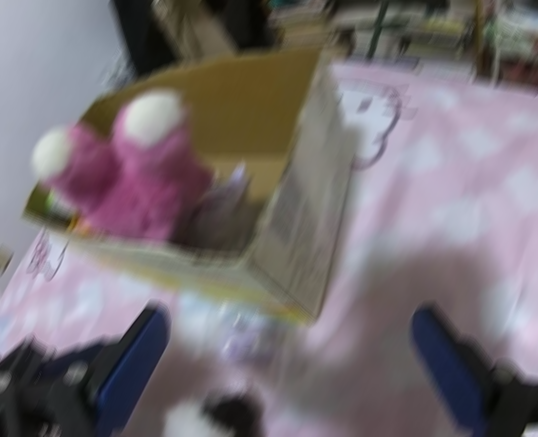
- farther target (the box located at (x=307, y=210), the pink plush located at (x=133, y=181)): the box
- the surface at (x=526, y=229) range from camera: 6.4 in
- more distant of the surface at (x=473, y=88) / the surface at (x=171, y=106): the surface at (x=473, y=88)
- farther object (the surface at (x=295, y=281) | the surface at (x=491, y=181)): the surface at (x=491, y=181)
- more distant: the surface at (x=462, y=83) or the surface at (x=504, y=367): the surface at (x=462, y=83)
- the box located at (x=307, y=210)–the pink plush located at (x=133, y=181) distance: 3.3 in
